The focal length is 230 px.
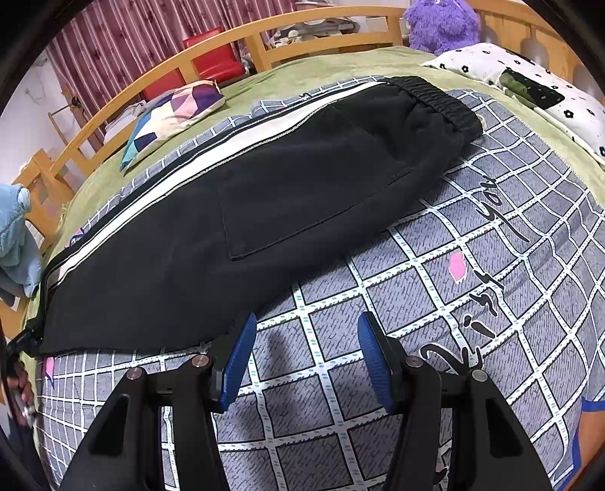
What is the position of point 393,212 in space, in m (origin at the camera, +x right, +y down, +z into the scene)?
(0.063, -0.033, 0.161)

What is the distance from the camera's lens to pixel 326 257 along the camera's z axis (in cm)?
15.8

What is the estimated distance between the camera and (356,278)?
0.155 meters

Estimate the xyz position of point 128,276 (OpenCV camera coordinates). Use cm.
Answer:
(-17.4, 1.8, 17.9)

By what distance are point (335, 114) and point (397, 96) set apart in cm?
7.5

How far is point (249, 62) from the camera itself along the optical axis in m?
1.208

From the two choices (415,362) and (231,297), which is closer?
(415,362)

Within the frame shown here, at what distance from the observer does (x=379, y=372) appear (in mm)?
79

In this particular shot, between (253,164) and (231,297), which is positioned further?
(253,164)

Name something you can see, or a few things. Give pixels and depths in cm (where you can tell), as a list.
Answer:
- black pants [235,212]
- grid blanket [473,287]: 12.6 cm
- pillow [170,117]: 48.2 cm

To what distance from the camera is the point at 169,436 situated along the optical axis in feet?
0.363

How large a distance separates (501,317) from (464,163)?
16.7 centimetres

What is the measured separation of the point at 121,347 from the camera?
0.514 ft

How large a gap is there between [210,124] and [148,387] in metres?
0.575

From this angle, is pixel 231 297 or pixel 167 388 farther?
pixel 231 297

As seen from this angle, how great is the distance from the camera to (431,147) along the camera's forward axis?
0.171 meters

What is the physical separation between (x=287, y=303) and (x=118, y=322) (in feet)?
0.539

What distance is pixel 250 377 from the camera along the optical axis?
133mm
